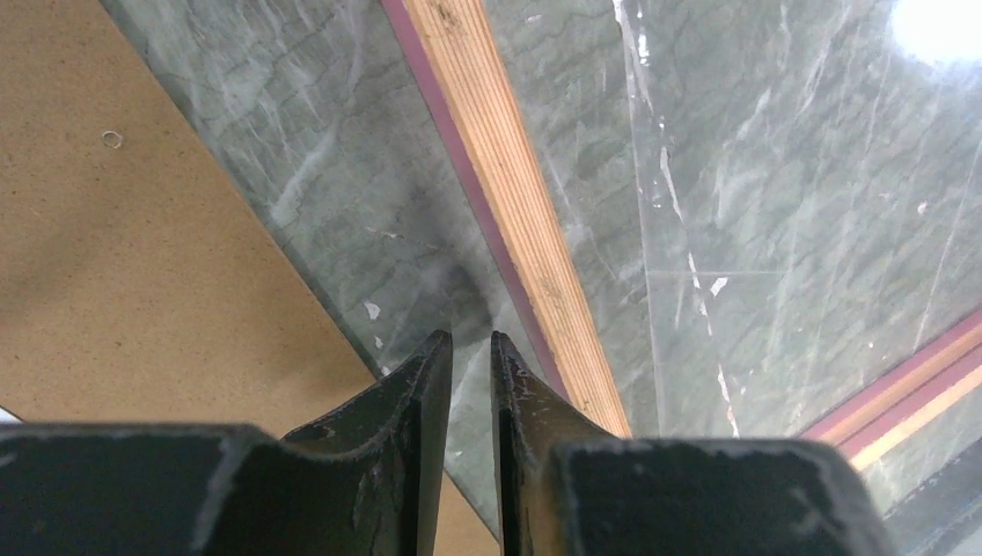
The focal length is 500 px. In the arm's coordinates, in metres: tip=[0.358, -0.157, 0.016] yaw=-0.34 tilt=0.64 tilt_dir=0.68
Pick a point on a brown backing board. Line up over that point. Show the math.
Brown backing board: at (168, 327)
Going straight down, the gripper lands at: (463, 332)
Error right in the picture ≈ -0.077 m
Error up in the picture ≈ 0.015 m
Picture right, in the arm's axes = (cos(yaw), sin(yaw)) = (cos(-0.34), sin(-0.34)) = (0.943, -0.333)
Picture up, in the arm's axes = (-sin(yaw), cos(yaw)) = (0.333, 0.943)
Move = error right × picture right + error up × picture up = -0.077 × (0.943, -0.333) + 0.015 × (0.333, 0.943) = (-0.068, 0.040) m
New position = tip + move = (0.358, -0.157) + (-0.068, 0.040) = (0.290, -0.117) m
Length of the move = √((-0.068)² + 0.040²) = 0.079 m
Lined up already (within 0.02 m)? 0.079 ≥ 0.02, so no
